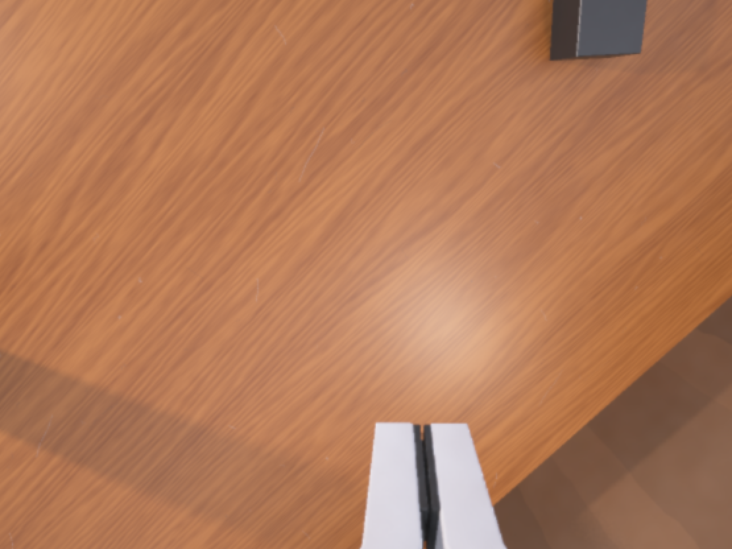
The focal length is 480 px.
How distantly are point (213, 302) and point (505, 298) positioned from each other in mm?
228

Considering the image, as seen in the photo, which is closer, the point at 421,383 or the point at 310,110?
the point at 310,110

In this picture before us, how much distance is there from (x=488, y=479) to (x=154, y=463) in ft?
0.96

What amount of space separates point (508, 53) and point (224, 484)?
402mm

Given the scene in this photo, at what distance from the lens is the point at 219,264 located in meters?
0.34

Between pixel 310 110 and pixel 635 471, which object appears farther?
pixel 635 471

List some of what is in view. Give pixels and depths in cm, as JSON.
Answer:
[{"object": "block", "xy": [599, 5], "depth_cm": 28.7}]

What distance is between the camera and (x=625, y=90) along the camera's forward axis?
34.2cm

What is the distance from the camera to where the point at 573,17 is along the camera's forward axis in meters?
0.29

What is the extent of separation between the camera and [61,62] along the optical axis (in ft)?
0.95

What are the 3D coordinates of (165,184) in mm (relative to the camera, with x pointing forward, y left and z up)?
(321, 132, 60)

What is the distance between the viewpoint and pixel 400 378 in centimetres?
39.7

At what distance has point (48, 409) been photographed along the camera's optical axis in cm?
36.3

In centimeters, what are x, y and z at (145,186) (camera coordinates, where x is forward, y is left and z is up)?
(32.0, 14.4, 5.8)

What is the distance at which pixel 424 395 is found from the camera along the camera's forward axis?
40.7 cm

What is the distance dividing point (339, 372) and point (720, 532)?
0.46m

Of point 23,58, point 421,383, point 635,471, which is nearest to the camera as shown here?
point 23,58

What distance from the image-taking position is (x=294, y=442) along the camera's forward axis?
0.40 meters
